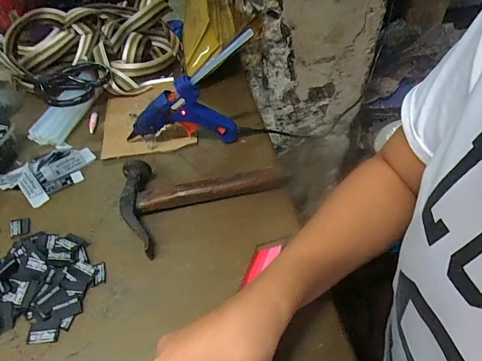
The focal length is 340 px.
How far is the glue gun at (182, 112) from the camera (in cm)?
43.3
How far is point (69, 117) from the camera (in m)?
0.47
